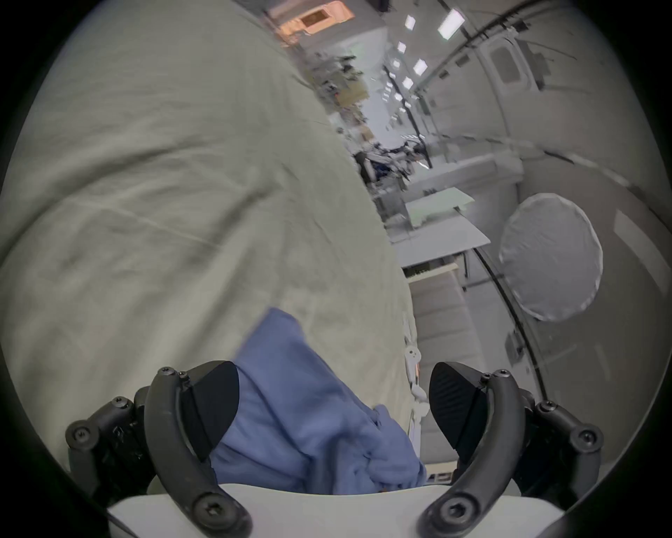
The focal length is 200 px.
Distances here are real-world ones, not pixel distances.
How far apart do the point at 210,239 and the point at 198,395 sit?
0.384 ft

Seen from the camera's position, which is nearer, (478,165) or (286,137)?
(286,137)

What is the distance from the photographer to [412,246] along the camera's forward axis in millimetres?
3335

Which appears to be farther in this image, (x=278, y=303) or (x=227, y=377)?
(x=278, y=303)

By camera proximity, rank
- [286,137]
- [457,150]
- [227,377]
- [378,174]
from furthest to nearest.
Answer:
[457,150] → [378,174] → [286,137] → [227,377]

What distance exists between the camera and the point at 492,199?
460.2cm

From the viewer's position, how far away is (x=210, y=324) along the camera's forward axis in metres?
0.12

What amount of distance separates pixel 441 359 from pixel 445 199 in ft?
13.31

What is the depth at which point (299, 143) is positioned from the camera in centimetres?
35.7

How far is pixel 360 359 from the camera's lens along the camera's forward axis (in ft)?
1.08

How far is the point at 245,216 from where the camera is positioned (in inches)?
7.04

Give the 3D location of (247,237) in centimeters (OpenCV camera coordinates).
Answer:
(-8.4, -3.1, 17.5)

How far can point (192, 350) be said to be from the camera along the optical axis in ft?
0.33

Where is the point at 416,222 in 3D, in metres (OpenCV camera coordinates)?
(1.598, -0.936, 3.703)

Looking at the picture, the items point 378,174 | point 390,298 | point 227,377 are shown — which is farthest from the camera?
point 378,174

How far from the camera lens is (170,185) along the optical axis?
107 millimetres

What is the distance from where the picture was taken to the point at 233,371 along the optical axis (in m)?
0.10

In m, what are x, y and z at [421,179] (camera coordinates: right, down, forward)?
(2.375, -2.534, 4.906)

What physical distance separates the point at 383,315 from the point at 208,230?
50.0cm

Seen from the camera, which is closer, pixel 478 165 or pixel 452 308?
pixel 452 308

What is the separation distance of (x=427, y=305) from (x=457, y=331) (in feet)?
0.87

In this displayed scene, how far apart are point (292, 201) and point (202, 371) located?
0.25 m

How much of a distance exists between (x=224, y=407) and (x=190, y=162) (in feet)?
0.60
